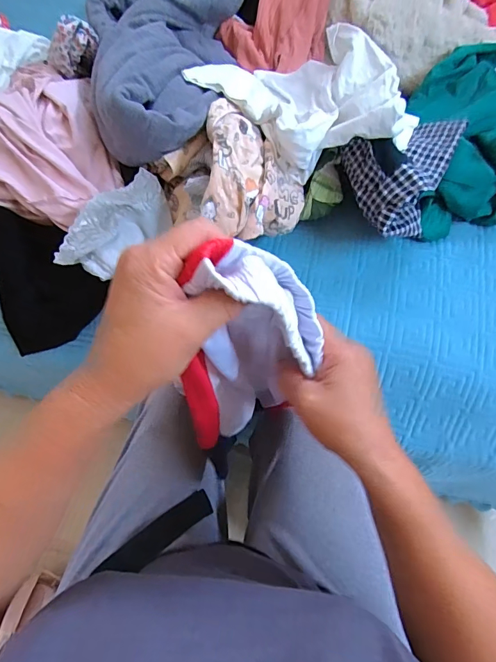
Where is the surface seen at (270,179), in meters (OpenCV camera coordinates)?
(0.032, -0.219, 0.600)

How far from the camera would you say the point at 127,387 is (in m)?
0.242

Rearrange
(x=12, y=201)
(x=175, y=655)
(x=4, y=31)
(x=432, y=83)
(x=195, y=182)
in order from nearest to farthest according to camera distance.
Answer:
(x=175, y=655), (x=195, y=182), (x=12, y=201), (x=432, y=83), (x=4, y=31)

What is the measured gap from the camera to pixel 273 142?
2.082ft

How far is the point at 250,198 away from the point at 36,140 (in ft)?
1.113

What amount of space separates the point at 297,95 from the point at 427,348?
1.526ft

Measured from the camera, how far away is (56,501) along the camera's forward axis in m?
0.296

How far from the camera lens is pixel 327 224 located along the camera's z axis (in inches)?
27.70

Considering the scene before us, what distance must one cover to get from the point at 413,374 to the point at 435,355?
0.042 metres

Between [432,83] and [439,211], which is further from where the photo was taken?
[432,83]

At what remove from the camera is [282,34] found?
0.801m

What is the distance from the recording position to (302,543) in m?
0.457

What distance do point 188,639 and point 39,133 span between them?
670 mm

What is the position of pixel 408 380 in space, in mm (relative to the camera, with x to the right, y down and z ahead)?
(240, 74, 619)

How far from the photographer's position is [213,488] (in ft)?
1.771

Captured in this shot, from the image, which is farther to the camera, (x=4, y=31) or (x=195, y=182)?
(x=4, y=31)

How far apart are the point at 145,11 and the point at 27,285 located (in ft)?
1.648

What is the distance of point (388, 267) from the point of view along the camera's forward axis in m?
0.676

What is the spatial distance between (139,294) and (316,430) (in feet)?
0.557

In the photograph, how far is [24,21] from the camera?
0.986 metres

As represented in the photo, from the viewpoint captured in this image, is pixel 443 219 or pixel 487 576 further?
pixel 443 219

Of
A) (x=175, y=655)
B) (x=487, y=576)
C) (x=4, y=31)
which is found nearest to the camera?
(x=175, y=655)

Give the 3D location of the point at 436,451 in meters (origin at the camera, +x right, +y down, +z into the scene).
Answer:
(0.295, 0.189, 0.647)
